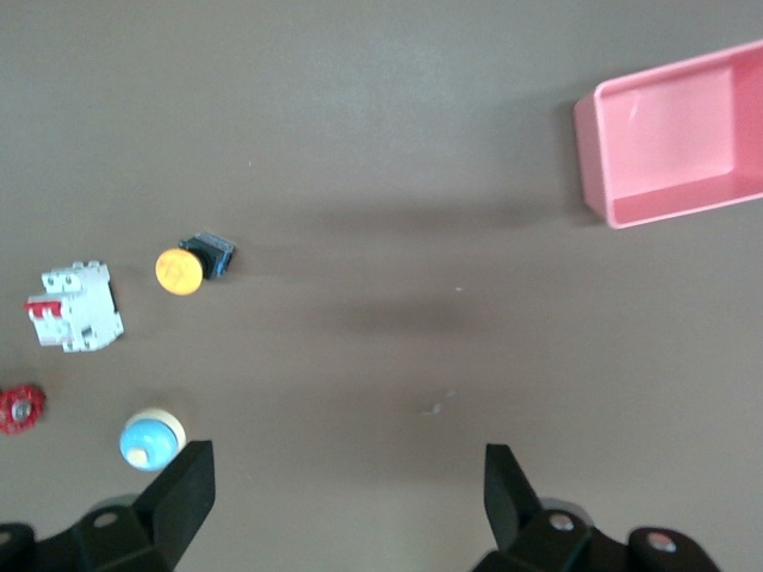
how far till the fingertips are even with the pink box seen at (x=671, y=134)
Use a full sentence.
The gripper's remaining advance to be level with the pink box seen at (x=671, y=134) is 0.253 meters.
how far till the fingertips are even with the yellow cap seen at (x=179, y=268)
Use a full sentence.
The gripper's remaining advance to be level with the yellow cap seen at (x=179, y=268) is 0.224 meters.
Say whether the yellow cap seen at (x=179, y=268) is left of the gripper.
Yep.
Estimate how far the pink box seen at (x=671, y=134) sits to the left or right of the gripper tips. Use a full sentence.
Measured sideways from the fingers, the position of the pink box seen at (x=671, y=134) is 0.264 meters to the right.
